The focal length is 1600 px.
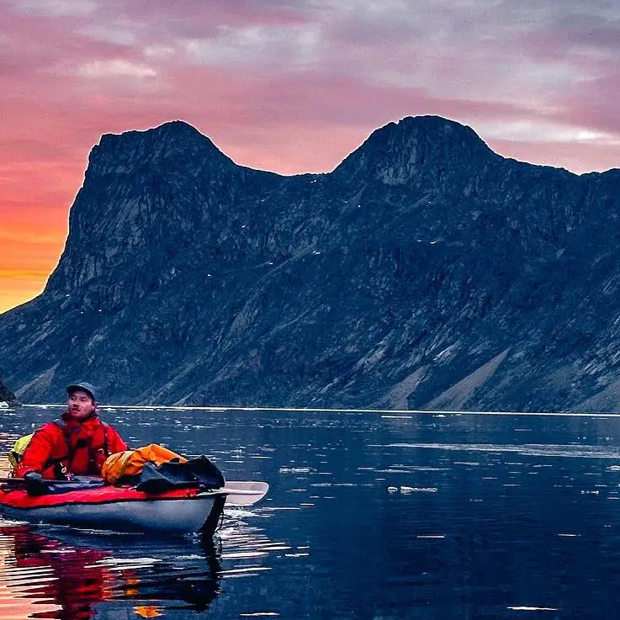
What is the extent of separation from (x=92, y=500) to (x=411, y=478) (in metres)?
30.1

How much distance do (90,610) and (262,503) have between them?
2348 cm

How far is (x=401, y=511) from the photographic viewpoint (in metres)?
42.7

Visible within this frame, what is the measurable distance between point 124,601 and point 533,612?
5636 millimetres

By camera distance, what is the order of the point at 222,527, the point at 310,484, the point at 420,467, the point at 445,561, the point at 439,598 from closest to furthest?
the point at 439,598 → the point at 445,561 → the point at 222,527 → the point at 310,484 → the point at 420,467

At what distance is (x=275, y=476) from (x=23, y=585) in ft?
122

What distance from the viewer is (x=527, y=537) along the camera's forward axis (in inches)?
1355

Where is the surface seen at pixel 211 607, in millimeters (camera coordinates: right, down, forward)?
(-1328, 4020, 21602)

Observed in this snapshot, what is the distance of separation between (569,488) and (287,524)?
20515 millimetres

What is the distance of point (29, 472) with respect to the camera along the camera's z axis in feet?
113

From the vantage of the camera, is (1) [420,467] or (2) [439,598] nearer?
(2) [439,598]

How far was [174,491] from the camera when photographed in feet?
105

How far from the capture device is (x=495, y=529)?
120ft

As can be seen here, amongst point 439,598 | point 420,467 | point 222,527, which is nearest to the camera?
point 439,598

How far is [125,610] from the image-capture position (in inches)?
833

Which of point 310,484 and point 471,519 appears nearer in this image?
point 471,519

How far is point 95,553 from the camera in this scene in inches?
1179

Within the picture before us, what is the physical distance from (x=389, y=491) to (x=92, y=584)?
91.8 ft

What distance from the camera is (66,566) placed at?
1075 inches

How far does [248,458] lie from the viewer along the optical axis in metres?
79.0

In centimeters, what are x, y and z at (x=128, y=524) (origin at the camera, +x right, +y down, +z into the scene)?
(-366, 433, 3226)

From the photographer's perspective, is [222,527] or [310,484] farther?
[310,484]

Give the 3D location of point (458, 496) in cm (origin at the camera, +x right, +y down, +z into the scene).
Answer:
(459, 580, 4962)
